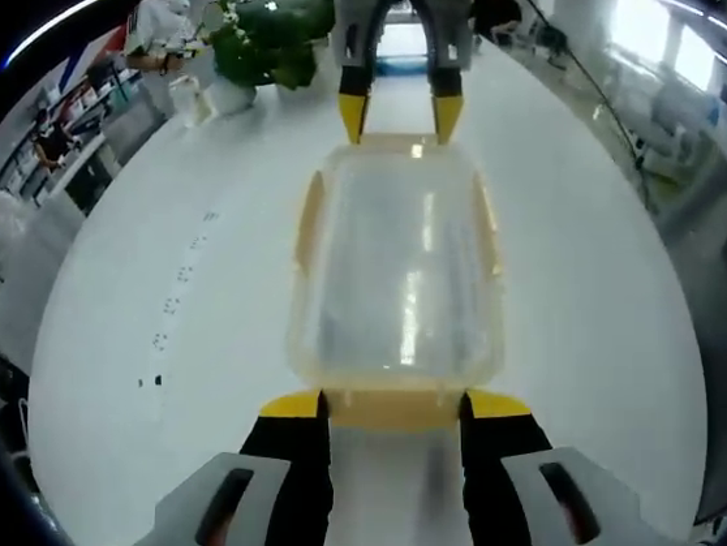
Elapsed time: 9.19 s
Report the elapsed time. 9.19 s
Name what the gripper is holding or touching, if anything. a clear plastic container
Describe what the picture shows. A wide-angle view shows yellow-tipped gripper fingers at a translucent rectangular container over a white table, with a leafy green plant and a cluttered room in the background.
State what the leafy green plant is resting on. the white table
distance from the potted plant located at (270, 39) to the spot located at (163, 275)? 40.5 cm
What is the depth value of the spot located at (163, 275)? 27.7 cm
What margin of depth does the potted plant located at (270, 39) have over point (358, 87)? 15.7 cm
